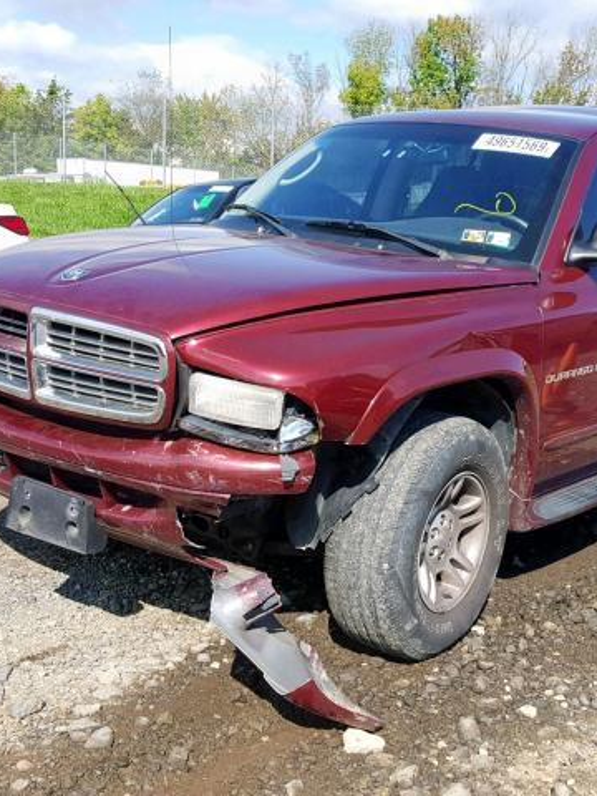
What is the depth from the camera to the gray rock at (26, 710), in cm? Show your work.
Opposite edges: (9, 714), (43, 700)
True span parallel to the image plane ≈ 11.6 cm
Apparent span = √((43 - 9)² + (714 - 700)²) = 37 px
Focal length ≈ 1070 px
Distance from the camera = focal length × true span / apparent span = 1070 × 11.6 / 37 = 335.5 cm
